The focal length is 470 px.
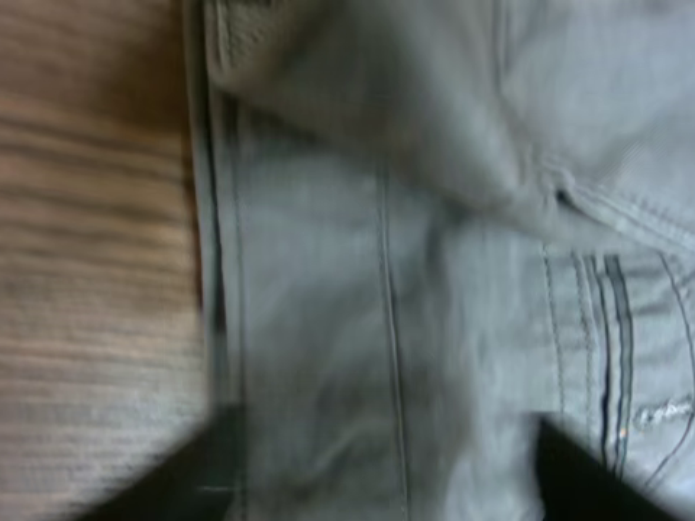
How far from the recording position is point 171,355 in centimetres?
12.7

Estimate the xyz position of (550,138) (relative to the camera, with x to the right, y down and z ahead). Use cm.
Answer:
(6.1, -3.6, 13.5)

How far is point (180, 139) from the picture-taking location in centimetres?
11.5

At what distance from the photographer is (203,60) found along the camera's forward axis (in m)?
0.111

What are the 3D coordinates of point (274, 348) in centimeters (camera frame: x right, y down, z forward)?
(-2.0, 2.4, 13.2)

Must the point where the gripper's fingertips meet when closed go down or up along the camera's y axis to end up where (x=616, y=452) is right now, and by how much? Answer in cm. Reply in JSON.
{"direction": "down", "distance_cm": 4.2}

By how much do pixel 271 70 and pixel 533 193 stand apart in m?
0.081

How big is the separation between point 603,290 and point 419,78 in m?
0.096

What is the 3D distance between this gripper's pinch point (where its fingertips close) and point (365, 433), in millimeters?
55

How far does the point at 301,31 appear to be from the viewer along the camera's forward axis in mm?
112

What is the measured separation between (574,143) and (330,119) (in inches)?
2.98

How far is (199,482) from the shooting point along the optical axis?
0.068 meters

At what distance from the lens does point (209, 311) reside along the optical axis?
0.127 metres

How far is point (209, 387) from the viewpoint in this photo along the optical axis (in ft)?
0.433

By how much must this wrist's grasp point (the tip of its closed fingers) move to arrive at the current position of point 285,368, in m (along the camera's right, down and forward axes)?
(-0.025, -0.004, 0.039)

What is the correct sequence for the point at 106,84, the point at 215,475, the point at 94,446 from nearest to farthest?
the point at 215,475 < the point at 106,84 < the point at 94,446

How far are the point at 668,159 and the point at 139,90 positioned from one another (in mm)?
159

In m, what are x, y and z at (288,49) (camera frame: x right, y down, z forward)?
(-0.013, -0.049, 0.112)

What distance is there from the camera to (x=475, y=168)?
127 mm

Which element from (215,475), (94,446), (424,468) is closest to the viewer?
(215,475)

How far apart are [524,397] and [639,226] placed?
70 mm

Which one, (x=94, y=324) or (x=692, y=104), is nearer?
(x=94, y=324)

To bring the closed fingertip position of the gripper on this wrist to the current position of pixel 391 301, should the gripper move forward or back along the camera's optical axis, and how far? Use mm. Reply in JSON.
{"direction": "forward", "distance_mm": 41}

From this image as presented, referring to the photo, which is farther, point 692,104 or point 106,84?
point 692,104

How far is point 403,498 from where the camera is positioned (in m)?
0.158

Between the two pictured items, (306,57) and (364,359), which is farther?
(364,359)

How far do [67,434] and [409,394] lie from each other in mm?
93
